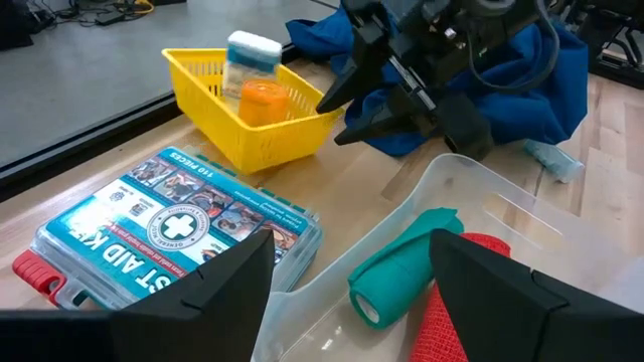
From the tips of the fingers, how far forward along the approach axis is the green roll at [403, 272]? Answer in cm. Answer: 8 centimeters in the pointing direction.
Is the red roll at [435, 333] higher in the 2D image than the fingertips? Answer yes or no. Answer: No.
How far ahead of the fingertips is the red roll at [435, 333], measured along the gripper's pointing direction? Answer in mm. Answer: About 55 millimeters, forward only.
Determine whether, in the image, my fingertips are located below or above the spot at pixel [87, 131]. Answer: In the image, the fingertips are below the spot at pixel [87, 131].
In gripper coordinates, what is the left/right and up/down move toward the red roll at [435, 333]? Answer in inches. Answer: It's 2 inches to the right and 4 inches down in the gripper's frame.
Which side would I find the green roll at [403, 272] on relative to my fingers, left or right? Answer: The answer is right.
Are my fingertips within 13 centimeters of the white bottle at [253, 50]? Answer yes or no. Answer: no
